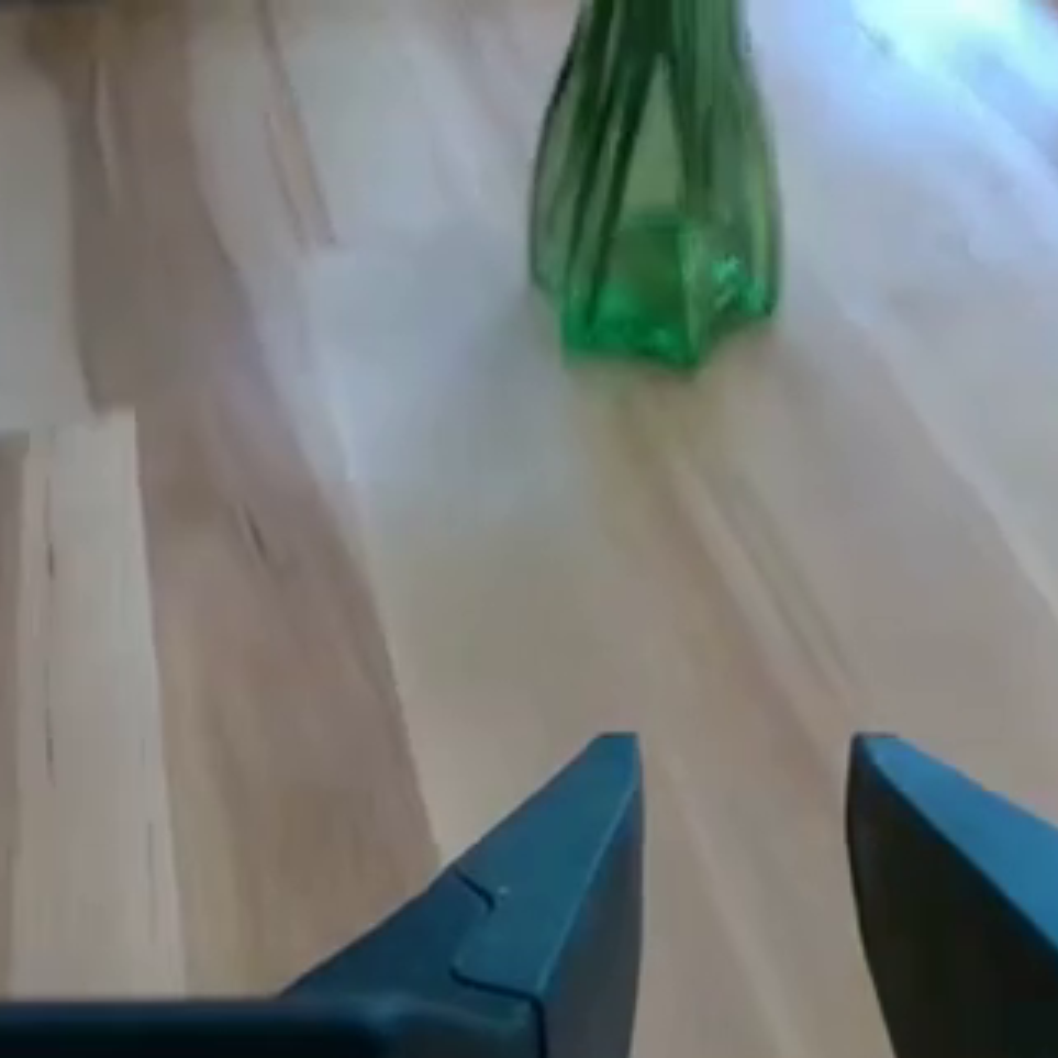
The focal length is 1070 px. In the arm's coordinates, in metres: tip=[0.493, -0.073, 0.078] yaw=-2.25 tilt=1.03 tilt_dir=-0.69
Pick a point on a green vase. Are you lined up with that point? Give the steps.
Green vase: pixel (647, 199)
Where the gripper would land, going straight down: (714, 1022)
Gap right in the image ≈ -0.014 m
Gap up in the image ≈ 0.166 m
Image right, in the arm's axes = (cos(yaw), sin(yaw)) = (cos(-2.25), sin(-2.25)) = (-0.628, -0.778)
Image up, in the arm's axes = (-sin(yaw), cos(yaw)) = (0.778, -0.628)
Move = gap right * image right + gap up * image up = -0.014 * (-0.628, -0.778) + 0.166 * (0.778, -0.628) = (0.138, -0.093) m
Goal = tip + move = (0.493, -0.073) + (0.138, -0.093) = (0.631, -0.166) m
Distance to move = sqrt(0.138^2 + (-0.093)^2) = 0.166 m
Lined up (within 0.02 m)? 0.166 >= 0.02, so no
